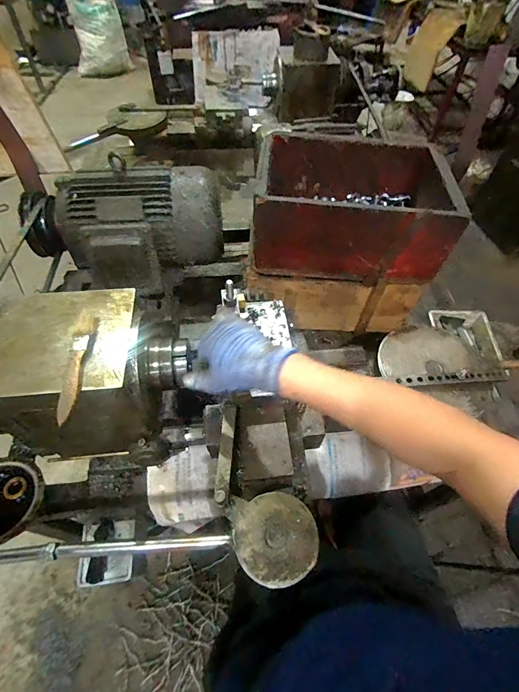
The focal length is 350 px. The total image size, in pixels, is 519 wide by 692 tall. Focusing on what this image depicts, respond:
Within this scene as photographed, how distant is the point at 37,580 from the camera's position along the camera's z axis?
1116 mm

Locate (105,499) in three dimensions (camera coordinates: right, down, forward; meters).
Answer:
(-0.272, 0.271, 0.612)

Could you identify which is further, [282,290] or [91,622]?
[91,622]

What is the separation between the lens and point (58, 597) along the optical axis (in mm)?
1088

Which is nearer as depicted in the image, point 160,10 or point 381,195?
point 381,195

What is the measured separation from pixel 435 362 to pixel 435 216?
0.242 meters

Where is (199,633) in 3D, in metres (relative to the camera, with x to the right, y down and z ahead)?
(-0.179, 0.862, 1.041)

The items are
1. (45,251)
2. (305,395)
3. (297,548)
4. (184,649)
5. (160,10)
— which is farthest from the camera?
(160,10)

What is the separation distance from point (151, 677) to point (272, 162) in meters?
1.386

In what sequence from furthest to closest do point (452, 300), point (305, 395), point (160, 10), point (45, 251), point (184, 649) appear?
point (160, 10)
point (184, 649)
point (452, 300)
point (45, 251)
point (305, 395)

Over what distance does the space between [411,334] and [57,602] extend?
51.29 inches

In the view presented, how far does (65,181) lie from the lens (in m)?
0.643

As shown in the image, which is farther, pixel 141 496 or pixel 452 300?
pixel 452 300

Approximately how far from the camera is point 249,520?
0.429 metres

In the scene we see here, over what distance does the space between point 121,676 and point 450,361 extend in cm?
122.8

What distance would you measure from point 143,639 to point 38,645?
31.1 centimetres

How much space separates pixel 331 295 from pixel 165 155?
91.5cm

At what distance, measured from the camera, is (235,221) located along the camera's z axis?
111.0 cm

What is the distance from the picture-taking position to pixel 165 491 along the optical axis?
0.601 m

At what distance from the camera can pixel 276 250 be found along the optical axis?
63.0cm

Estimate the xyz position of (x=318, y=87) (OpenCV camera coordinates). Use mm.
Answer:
(190, -827, 1108)

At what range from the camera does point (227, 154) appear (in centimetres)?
176.3

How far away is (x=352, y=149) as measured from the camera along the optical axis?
695 millimetres
